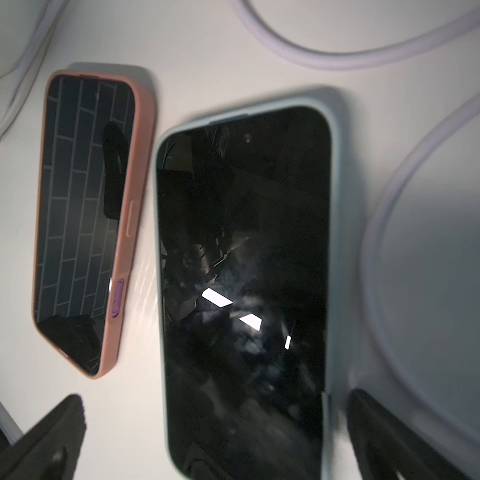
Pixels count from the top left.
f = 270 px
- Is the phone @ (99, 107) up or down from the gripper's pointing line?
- up
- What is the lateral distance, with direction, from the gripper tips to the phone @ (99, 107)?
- left: 5.2 centimeters
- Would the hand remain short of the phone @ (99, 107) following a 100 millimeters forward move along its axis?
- no
